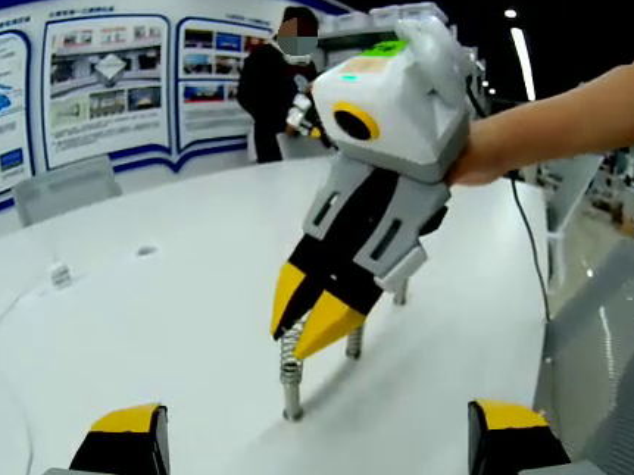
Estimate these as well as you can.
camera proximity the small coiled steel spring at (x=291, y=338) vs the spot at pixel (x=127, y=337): small coiled steel spring at (x=291, y=338)
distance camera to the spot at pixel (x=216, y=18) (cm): 202.6
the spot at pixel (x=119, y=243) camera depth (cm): 54.5
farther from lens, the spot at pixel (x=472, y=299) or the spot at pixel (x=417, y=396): spot at pixel (x=472, y=299)
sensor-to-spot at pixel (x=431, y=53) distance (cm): 11.7
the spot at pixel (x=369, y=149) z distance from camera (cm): 17.0
